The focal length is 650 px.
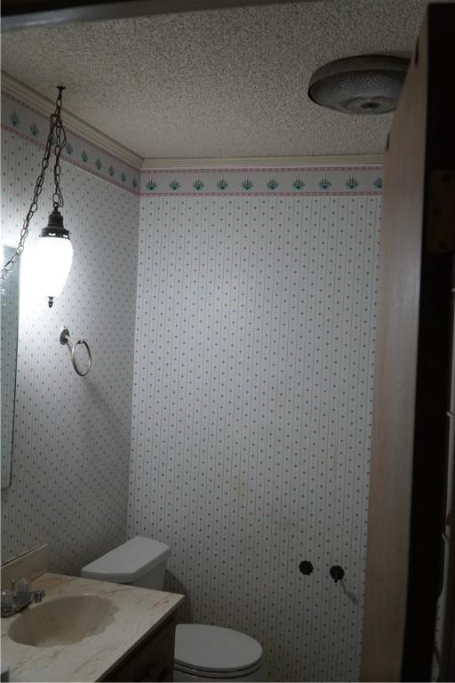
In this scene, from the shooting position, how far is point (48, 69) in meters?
1.96

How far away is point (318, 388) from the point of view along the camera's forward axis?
284cm

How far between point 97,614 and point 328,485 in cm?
114

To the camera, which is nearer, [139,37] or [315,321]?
[139,37]

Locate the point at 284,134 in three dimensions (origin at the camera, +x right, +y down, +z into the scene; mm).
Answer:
(222, -799, 2518)

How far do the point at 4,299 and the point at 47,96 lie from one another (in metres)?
0.71

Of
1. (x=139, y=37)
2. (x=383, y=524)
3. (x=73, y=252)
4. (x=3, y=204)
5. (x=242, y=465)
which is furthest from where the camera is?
(x=242, y=465)

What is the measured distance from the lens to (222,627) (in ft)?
9.36

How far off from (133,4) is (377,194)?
6.75 feet

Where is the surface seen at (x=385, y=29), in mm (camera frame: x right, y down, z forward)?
(397, -783, 1637)

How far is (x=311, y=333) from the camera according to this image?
285cm

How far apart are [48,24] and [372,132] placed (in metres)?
1.70

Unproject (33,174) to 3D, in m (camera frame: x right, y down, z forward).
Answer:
(-0.66, -0.57, 2.22)

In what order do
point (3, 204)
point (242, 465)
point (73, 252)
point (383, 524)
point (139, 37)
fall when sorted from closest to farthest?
point (383, 524) < point (139, 37) < point (3, 204) < point (73, 252) < point (242, 465)

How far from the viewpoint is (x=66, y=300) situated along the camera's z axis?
2.47 m

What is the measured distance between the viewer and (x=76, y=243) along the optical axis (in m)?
2.53

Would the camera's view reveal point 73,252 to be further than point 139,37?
Yes

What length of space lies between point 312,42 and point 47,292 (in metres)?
1.12

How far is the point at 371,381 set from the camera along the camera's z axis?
9.10 ft

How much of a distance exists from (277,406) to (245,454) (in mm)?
264

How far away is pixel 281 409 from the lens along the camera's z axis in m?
2.88

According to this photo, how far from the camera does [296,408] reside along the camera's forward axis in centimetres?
287

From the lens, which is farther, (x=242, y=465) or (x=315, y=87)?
(x=242, y=465)
